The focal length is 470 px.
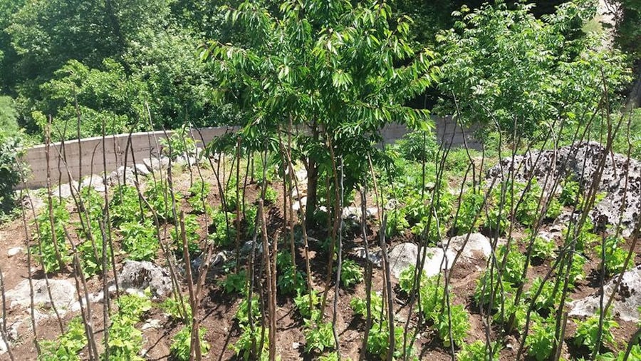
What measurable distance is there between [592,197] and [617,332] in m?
1.46

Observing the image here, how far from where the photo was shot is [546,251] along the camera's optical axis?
5414 mm

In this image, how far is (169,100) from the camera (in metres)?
13.1

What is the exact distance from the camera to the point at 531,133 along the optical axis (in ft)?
30.8

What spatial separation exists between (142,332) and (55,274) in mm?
1846

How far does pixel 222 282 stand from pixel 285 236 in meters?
0.83

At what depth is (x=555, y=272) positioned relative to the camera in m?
5.24

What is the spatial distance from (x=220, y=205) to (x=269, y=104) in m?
2.68

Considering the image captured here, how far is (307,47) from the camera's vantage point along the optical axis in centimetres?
525

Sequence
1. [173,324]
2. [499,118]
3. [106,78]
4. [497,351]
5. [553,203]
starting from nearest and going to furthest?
[497,351]
[173,324]
[553,203]
[499,118]
[106,78]

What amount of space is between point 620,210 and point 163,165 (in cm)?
780

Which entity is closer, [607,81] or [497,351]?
[497,351]

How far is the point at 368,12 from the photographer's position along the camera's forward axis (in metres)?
5.05

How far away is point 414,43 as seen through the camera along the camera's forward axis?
527 inches

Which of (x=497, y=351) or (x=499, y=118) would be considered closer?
(x=497, y=351)

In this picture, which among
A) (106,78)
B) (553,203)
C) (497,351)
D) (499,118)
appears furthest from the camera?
(106,78)

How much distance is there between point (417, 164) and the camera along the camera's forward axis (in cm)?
893

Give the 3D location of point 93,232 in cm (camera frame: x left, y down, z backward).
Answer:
(290, 67, -602)

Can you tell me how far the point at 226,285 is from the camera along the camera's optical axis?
4934mm

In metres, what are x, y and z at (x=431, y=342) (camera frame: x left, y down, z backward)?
(-1.00, 1.46, -4.25)

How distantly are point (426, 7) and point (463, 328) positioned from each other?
12.8 meters

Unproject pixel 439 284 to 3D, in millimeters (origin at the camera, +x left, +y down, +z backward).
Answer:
(-1163, 1016, -4617)

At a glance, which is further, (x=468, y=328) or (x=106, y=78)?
(x=106, y=78)
